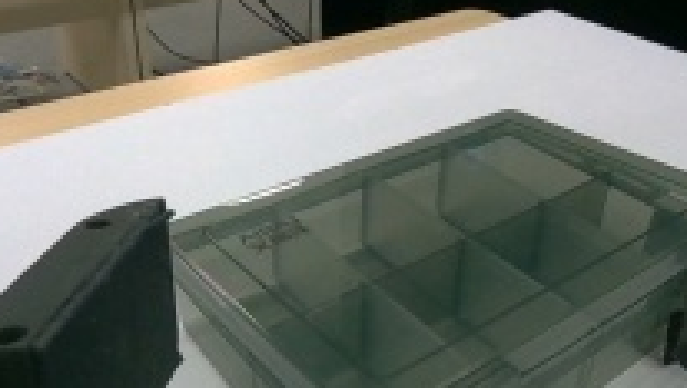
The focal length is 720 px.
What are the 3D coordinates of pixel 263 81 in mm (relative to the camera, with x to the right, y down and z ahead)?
(-56, -81, 519)

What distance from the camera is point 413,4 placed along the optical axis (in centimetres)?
143.6

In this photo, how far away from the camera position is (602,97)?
20.06 inches

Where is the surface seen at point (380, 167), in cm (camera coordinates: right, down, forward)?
(1.7, -1.2, 32.9)

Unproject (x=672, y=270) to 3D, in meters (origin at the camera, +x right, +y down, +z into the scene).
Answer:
(0.122, 0.028, 0.261)

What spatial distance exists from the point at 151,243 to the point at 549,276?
25.3cm

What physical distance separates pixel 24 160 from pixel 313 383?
275 millimetres

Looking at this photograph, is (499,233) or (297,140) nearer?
(499,233)

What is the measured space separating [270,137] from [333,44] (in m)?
0.223

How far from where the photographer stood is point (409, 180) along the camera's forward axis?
1.128 feet

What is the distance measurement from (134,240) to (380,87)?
44.1 cm

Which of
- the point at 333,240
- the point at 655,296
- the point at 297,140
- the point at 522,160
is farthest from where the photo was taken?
the point at 297,140

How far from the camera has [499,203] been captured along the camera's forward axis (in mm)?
327

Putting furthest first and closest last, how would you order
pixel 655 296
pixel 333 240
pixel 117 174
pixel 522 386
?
pixel 117 174
pixel 333 240
pixel 655 296
pixel 522 386

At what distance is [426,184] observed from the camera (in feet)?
1.153

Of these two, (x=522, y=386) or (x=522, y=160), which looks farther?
(x=522, y=160)

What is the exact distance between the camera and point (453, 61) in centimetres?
56.2

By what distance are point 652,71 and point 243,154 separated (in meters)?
0.338

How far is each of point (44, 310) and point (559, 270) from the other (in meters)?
0.268

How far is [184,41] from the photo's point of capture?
230.7cm

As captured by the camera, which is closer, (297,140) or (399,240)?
(399,240)

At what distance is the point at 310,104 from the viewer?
487mm

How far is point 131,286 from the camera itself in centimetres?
8.4
